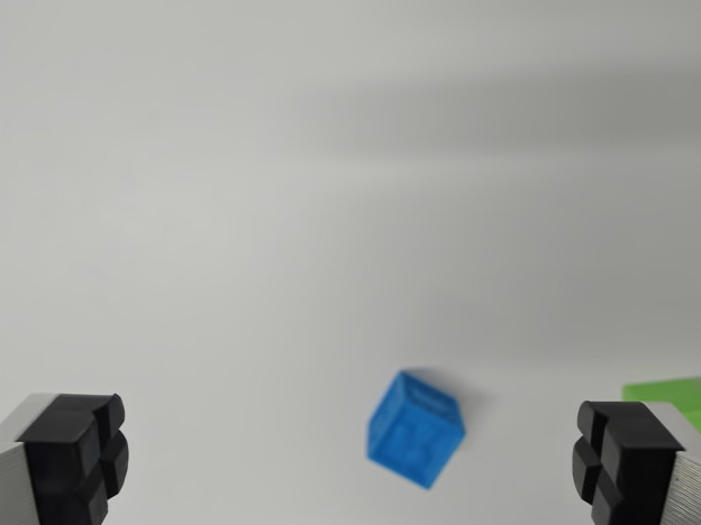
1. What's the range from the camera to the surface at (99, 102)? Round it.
~43 centimeters.
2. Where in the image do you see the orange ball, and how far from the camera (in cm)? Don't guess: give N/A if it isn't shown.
N/A
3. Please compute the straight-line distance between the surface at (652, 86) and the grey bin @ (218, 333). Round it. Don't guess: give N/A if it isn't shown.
N/A
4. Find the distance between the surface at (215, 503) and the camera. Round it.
~49 centimeters.
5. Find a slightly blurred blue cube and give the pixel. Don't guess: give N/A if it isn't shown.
(415, 429)
